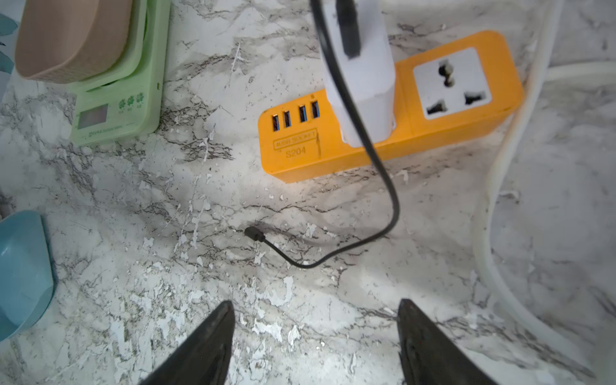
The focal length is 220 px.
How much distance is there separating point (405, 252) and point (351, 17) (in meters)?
0.13

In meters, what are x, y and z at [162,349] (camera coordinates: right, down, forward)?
(-0.136, 0.137, 0.200)

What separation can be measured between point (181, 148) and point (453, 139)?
245mm

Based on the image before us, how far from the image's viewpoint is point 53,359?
247mm

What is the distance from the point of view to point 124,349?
0.21 m

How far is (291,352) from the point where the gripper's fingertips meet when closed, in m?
0.09

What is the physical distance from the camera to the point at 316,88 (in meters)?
0.19

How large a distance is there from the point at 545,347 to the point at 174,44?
40.3 centimetres

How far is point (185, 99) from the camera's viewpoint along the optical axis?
23.6cm

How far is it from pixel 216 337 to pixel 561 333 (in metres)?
0.18

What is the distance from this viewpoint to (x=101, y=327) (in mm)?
230

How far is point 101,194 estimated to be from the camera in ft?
0.85

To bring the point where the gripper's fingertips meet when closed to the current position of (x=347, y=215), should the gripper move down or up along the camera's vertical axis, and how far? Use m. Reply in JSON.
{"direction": "up", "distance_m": 0.034}

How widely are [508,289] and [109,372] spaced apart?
35.1cm

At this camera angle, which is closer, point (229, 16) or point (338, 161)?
point (338, 161)

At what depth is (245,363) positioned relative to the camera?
0.17 meters

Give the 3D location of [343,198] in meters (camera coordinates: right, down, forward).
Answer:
(0.026, 0.005, 0.165)

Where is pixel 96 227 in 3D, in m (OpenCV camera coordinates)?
(-0.253, 0.040, 0.255)

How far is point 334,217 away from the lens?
0.17 m

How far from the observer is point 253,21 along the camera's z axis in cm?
22.1

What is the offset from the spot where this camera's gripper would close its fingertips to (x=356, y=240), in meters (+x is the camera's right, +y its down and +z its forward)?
(0.034, -0.017, 0.063)

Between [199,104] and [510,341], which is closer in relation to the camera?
[510,341]

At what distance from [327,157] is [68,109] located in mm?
409

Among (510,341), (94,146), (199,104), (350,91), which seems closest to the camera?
(350,91)

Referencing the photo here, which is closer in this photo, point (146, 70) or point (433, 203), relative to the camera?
point (433, 203)

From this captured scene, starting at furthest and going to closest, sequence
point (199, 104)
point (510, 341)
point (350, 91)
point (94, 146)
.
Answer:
1. point (94, 146)
2. point (199, 104)
3. point (510, 341)
4. point (350, 91)

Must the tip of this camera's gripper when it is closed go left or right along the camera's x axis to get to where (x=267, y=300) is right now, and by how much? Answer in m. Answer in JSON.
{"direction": "left", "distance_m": 0.034}
